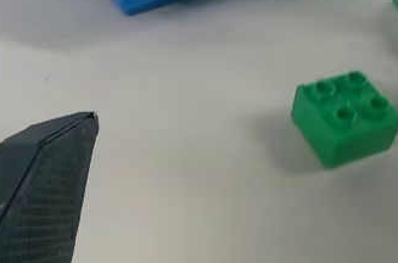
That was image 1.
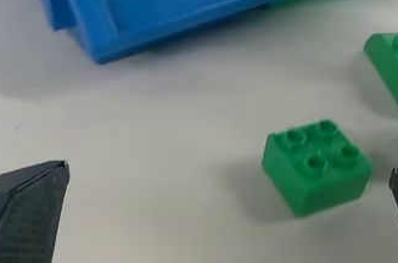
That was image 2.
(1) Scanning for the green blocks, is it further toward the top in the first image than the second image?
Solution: Yes
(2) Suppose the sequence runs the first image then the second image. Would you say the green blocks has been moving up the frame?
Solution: No
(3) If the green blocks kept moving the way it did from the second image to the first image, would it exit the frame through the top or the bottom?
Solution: The top
